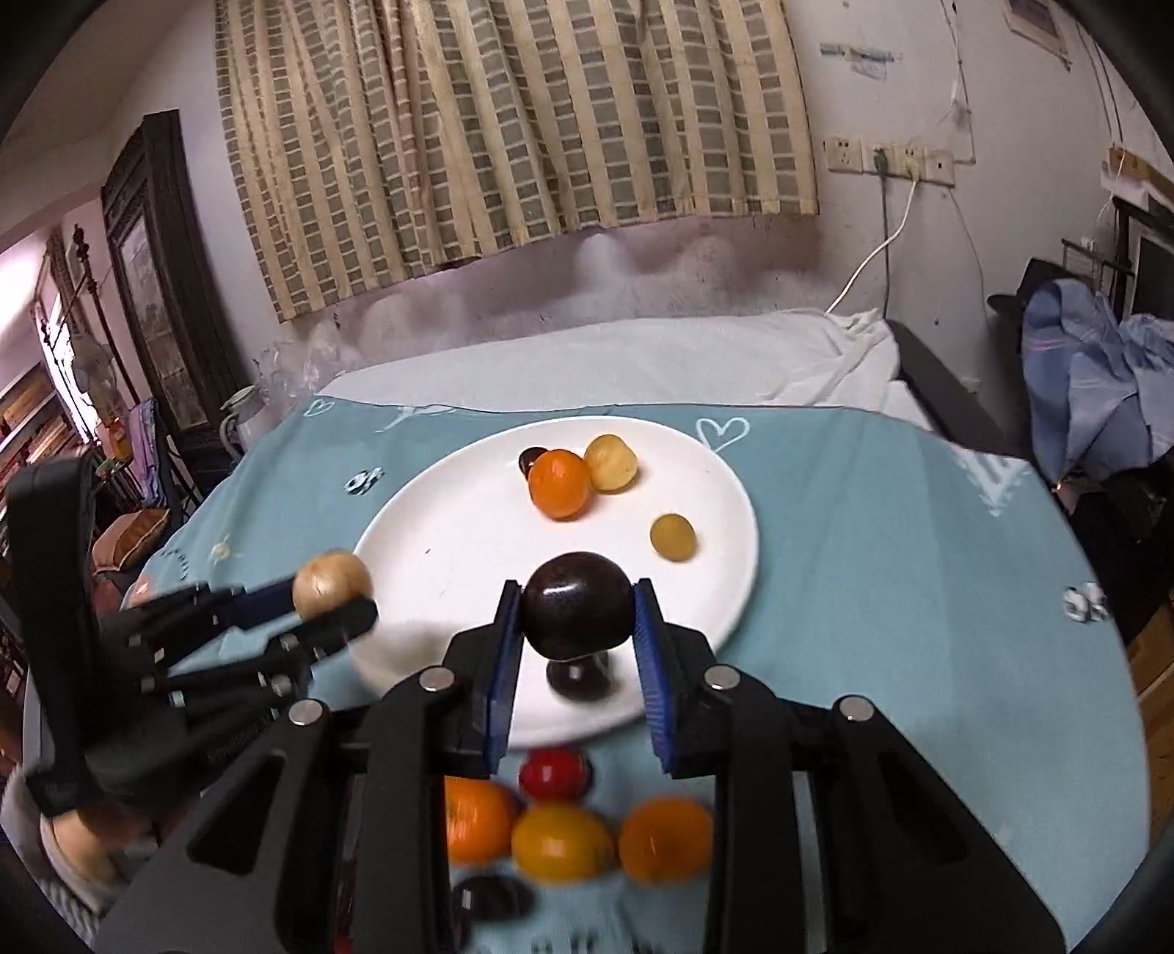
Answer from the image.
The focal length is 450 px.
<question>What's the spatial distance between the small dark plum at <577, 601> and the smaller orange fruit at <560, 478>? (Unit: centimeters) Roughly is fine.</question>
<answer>Looks like 19 cm.</answer>
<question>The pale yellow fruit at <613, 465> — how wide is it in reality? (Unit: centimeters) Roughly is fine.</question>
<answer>The pale yellow fruit at <613, 465>: about 3 cm.</answer>
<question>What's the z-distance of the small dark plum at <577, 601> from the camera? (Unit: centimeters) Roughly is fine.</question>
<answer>About 11 cm from the camera.</answer>
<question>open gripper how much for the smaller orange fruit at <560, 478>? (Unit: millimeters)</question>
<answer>Somewhere near 42 mm.</answer>
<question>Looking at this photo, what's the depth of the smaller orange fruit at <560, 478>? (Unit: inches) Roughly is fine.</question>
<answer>About 12 in.</answer>
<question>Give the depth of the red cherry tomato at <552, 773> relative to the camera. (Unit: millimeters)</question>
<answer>Close to 160 mm.</answer>
